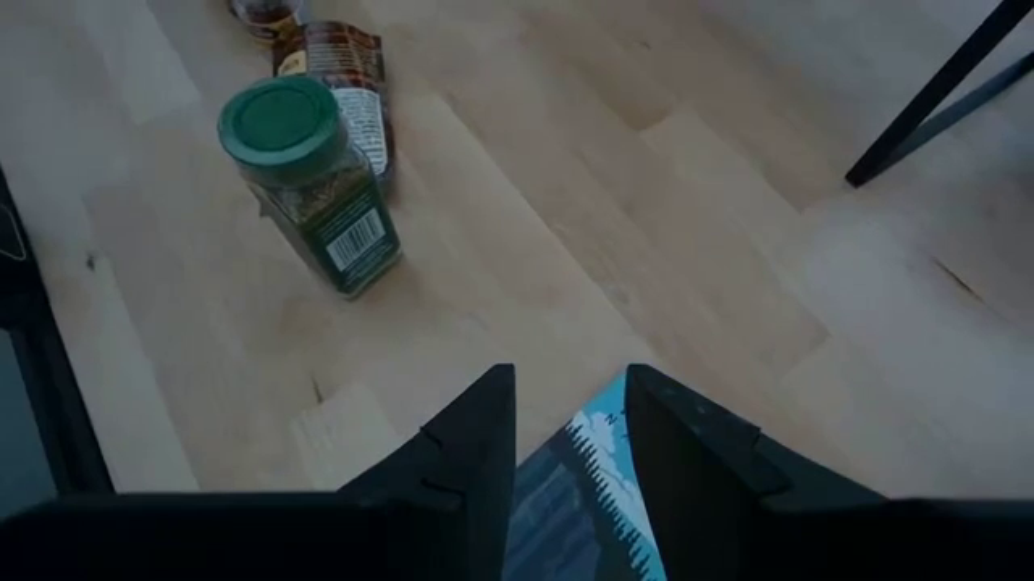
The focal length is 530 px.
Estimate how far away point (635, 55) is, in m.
0.36
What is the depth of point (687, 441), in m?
0.07
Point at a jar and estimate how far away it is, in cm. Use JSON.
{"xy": [302, 167], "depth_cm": 19.6}
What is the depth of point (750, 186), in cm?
31.7
